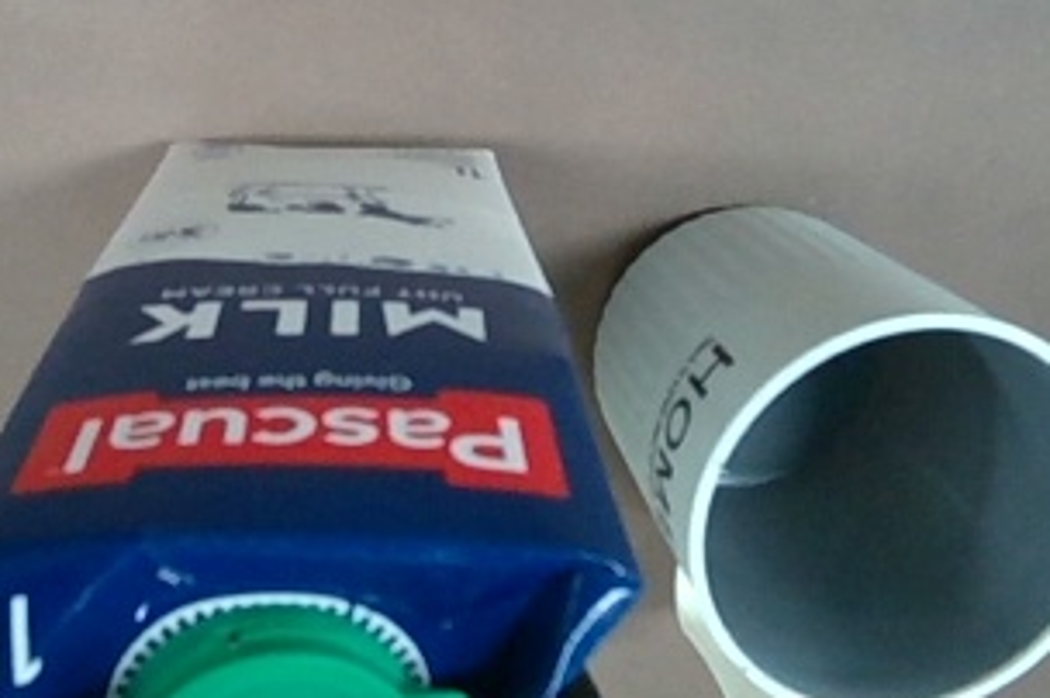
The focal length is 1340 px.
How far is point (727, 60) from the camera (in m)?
0.319
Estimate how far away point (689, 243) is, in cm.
31.3
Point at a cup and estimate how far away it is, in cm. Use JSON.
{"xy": [882, 475], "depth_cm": 32.0}
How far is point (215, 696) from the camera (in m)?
0.119
